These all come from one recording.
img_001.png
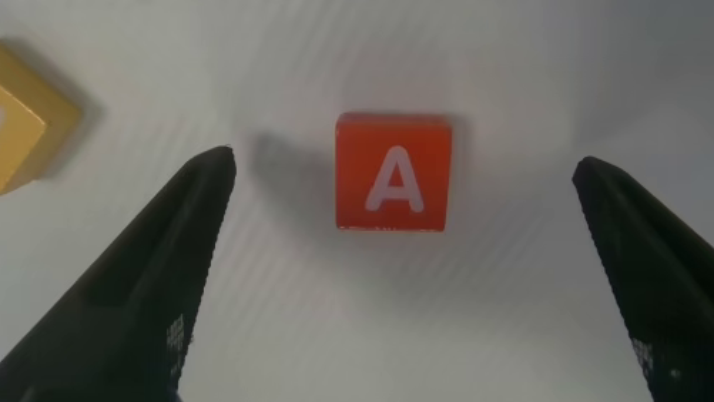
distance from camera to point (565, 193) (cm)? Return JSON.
{"answer_cm": 13.8}
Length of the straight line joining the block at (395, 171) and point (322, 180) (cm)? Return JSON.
{"answer_cm": 2.7}
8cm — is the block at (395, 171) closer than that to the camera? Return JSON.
{"answer": false}
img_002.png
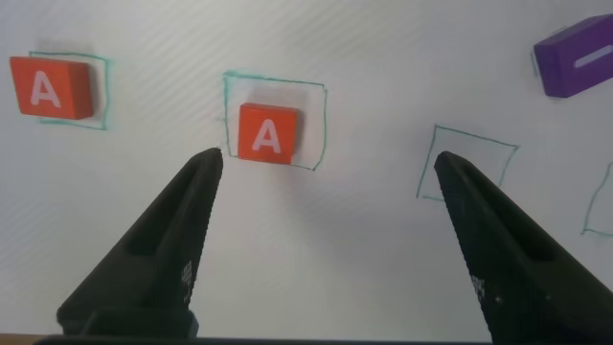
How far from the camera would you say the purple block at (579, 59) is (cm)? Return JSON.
{"answer_cm": 15.1}
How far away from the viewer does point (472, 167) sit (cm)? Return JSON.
{"answer_cm": 11.2}
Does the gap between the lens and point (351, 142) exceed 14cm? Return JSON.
{"answer": true}
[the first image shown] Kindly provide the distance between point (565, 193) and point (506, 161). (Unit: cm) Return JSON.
{"answer_cm": 2.1}
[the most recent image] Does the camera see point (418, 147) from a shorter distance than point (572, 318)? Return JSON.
{"answer": false}
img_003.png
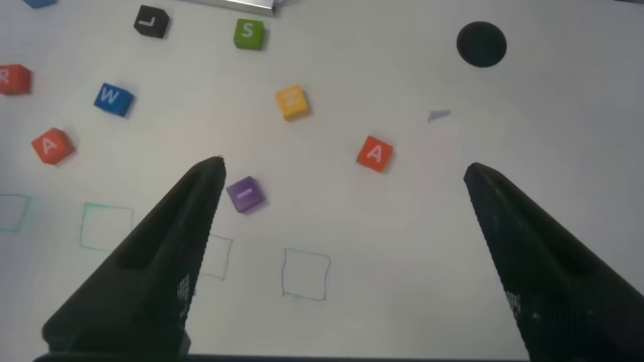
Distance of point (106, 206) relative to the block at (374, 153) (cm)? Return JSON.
{"answer_cm": 30.7}
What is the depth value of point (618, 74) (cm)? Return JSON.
{"answer_cm": 38.0}
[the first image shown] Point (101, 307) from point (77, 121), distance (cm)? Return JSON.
{"answer_cm": 8.0}
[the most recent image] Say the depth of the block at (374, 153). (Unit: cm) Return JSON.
{"answer_cm": 35.5}
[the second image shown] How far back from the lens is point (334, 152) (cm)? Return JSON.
{"answer_cm": 18.5}
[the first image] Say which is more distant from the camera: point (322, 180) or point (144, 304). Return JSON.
{"answer": "point (322, 180)"}
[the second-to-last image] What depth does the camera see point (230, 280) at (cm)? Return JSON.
{"answer_cm": 21.7}
